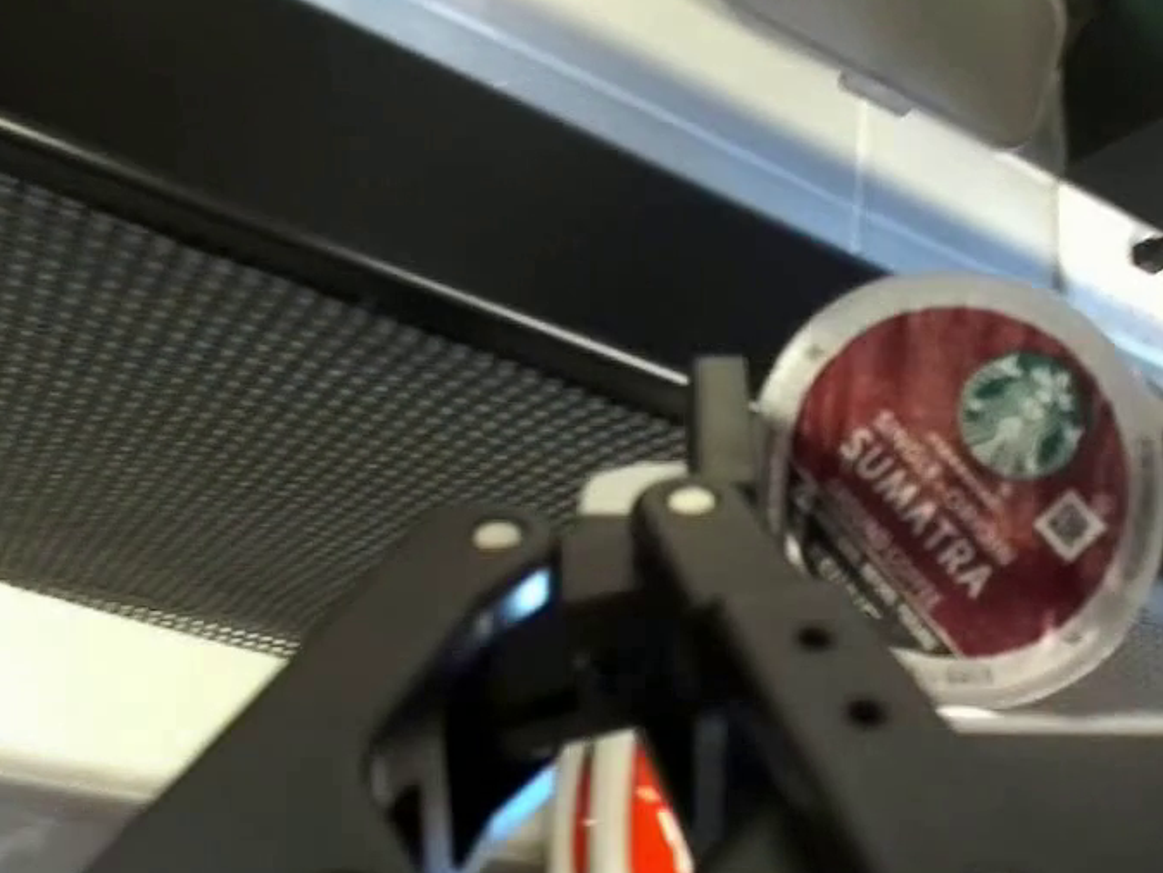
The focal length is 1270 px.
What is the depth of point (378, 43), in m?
0.242
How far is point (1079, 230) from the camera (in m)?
0.943
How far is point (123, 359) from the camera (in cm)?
26.9
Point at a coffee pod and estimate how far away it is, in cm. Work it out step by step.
Pixel: (977, 473)
Edge pixels: (814, 315), (1130, 627)
Apparent size = √((1130 − 814)² + (627 − 315)²) = 444 px
Physical size ≈ 5.0 cm
Distance = focal length × physical size / apparent size = 1270 × 5.0 / 444 = 14.3 cm
